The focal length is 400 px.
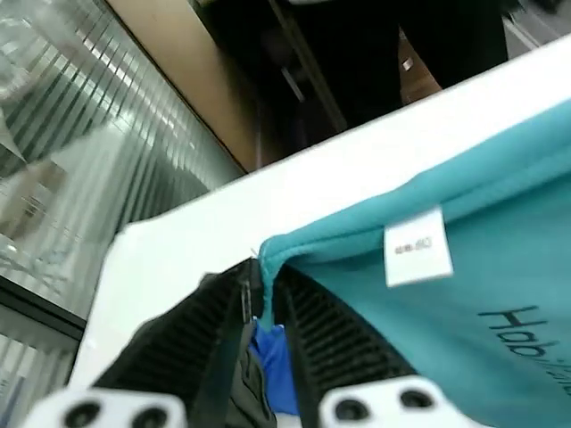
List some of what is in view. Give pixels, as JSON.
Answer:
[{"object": "small white label", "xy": [417, 247]}]

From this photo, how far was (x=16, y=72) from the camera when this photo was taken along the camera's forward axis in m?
0.768

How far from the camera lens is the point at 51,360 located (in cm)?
58.8

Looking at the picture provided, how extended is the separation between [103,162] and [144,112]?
10.73 inches

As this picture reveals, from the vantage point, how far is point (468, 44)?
87.3cm

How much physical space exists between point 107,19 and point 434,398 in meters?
1.276

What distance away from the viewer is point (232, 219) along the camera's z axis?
61.7cm

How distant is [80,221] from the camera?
0.766 meters

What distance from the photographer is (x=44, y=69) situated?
0.836 m

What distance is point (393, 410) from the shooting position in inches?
2.78

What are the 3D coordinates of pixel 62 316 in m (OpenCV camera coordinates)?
(-0.342, 0.157, 0.619)

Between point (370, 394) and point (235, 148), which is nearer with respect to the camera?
point (370, 394)

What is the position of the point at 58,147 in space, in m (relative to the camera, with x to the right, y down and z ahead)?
(-0.447, -0.131, 0.798)

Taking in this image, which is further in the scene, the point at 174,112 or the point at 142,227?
the point at 174,112

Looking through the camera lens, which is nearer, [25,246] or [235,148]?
[25,246]

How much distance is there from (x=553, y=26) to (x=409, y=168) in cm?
145.8

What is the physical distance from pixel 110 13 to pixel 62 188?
2.060ft

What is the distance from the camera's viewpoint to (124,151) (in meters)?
0.972
